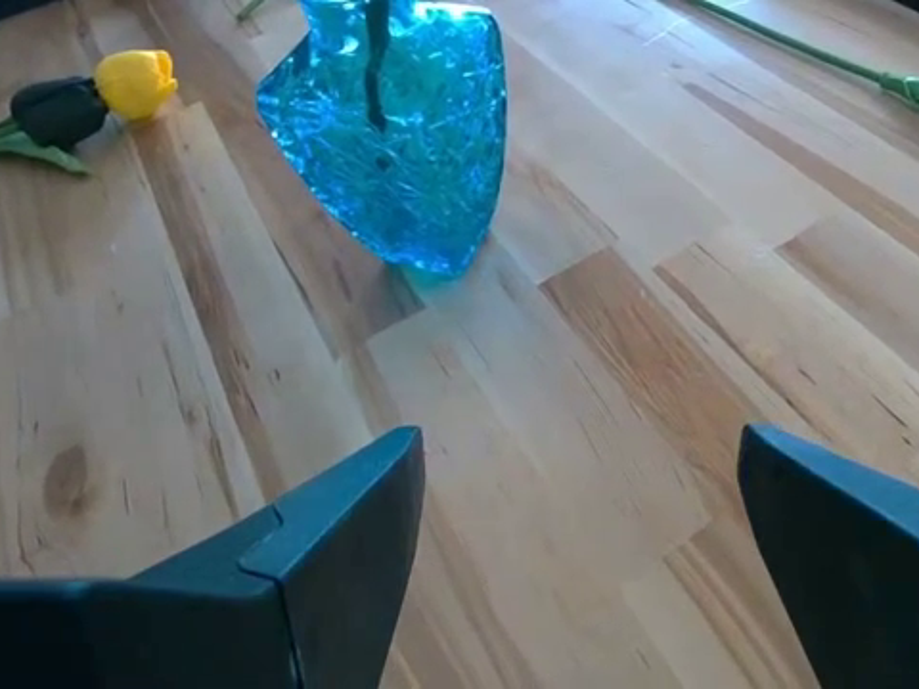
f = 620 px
Prompt: If one person said the dark bud is left of the blue vase and another said the blue vase is left of the dark bud, which claim would be right, the first claim or the second claim?
Response: the first claim

Prompt: Were the dark bud exchanged with an item placed at the very middle of the picture, in which direction, right or left, would the dark bud be carried?
Response: right

Prompt: Suppose a sound pulse were emitted from the camera. Which would it hit later, the blue vase or the dark bud?
Response: the dark bud

Prompt: Would packing the blue vase away shrink the tally of items right of the gripper in the camera's view?
Response: no

